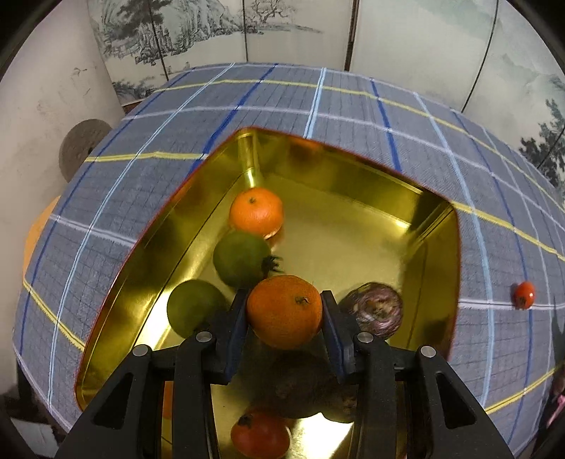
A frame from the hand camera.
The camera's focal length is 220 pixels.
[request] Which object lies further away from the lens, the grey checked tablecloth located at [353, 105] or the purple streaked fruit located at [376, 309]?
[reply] Looks like the grey checked tablecloth.
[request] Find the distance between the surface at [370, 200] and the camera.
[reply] Estimated at 0.166 m.
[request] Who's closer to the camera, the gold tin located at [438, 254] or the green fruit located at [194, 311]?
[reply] The green fruit.
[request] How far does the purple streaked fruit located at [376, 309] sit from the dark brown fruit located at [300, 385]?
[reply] approx 0.060 m
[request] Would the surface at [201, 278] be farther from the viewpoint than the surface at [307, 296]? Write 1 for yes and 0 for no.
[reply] 1
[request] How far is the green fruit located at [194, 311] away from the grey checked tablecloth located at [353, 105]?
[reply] About 0.331 m apart.
